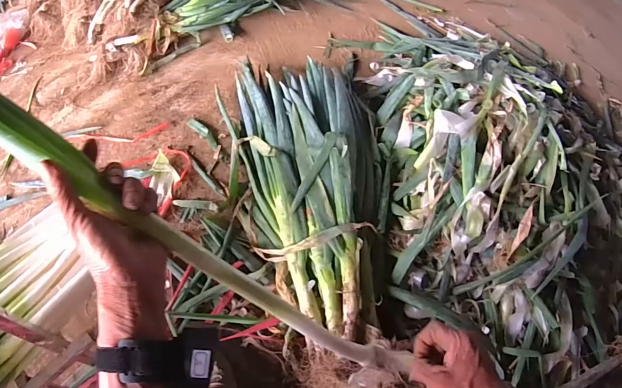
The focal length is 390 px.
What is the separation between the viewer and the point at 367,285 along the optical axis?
0.813 m

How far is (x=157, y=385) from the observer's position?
0.261m

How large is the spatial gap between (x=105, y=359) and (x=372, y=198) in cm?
73.9

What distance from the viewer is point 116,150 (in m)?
1.066

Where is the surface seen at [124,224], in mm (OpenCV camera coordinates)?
(-164, 24, 314)

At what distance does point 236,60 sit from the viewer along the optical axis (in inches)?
50.26

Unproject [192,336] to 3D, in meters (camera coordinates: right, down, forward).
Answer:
(-0.096, 0.116, 0.290)

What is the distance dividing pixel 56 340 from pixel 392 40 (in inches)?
57.74

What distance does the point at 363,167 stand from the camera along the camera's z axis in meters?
0.935

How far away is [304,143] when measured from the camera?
947 millimetres

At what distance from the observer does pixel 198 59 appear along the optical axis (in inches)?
52.10

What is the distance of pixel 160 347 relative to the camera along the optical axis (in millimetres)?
272

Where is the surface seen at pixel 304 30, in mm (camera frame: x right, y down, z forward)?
(-10, -659, 1451)

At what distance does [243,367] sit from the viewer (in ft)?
2.613
